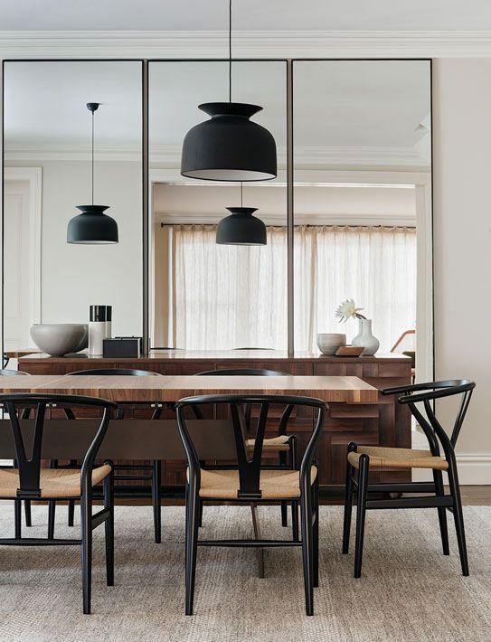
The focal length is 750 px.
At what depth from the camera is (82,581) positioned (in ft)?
8.71

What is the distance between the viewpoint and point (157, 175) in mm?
4699

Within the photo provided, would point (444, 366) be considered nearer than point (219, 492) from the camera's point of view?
No

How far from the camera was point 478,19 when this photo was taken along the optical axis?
4457 mm

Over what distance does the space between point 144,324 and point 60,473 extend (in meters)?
1.88

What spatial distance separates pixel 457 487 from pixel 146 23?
3244 millimetres

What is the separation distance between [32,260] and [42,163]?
614 mm

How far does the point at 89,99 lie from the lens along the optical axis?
4719mm

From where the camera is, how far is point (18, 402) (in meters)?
2.54

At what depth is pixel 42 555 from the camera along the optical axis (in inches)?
129

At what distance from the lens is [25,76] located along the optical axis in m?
4.76

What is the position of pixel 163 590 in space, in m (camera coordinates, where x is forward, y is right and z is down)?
(2.85, -0.31, 1.02)

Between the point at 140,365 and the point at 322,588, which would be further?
the point at 140,365

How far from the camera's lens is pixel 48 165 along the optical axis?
185 inches

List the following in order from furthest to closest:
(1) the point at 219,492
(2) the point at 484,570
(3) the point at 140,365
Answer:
1. (3) the point at 140,365
2. (2) the point at 484,570
3. (1) the point at 219,492

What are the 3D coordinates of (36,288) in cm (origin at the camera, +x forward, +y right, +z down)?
(472, -131, -20)

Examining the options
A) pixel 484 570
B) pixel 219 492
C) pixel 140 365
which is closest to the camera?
pixel 219 492

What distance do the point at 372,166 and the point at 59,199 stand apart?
1955mm

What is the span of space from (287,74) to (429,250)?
1.42 metres

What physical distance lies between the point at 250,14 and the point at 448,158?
4.98 ft

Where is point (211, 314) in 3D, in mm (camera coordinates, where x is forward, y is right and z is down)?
(4672, -214, -42)

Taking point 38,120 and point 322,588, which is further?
point 38,120

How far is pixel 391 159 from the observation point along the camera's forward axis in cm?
466
